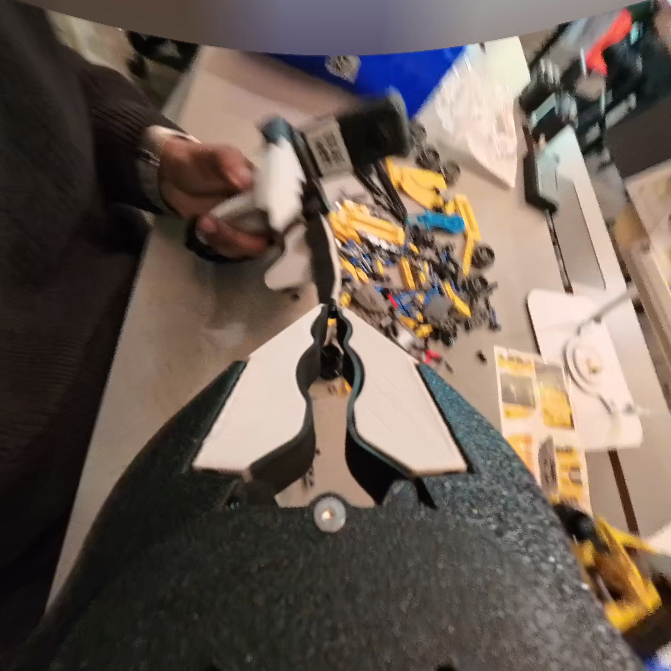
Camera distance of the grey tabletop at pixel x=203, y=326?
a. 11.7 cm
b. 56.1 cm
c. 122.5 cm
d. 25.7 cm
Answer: d
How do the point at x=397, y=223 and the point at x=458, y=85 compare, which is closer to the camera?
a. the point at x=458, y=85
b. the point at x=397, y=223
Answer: b
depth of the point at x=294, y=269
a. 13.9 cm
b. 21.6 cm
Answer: b
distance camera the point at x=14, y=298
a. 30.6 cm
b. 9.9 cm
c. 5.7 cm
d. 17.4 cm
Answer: d
